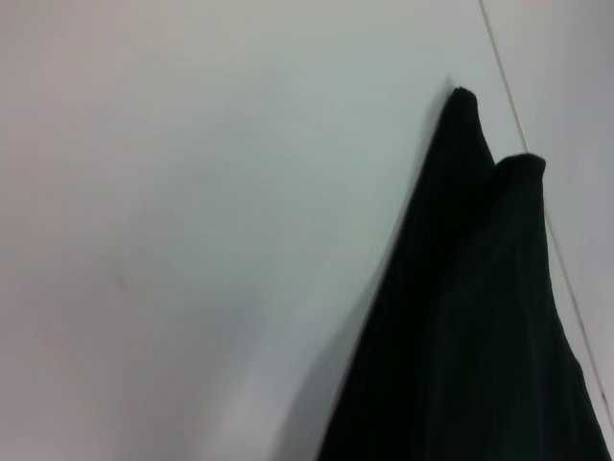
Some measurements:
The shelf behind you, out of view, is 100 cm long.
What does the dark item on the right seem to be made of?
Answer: Soft fabric
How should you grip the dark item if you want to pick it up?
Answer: Pinch one of its folds or tips gently between your fingers and lift slowly, since it will bend and droop.
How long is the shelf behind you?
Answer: 100 cm
I want to know how far the spot seen at [480, 336] is from the camera. Report lengths in centimeters. Digits only.
Answer: 24.0
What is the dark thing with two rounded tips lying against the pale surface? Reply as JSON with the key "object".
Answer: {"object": "piece of dark cloth"}
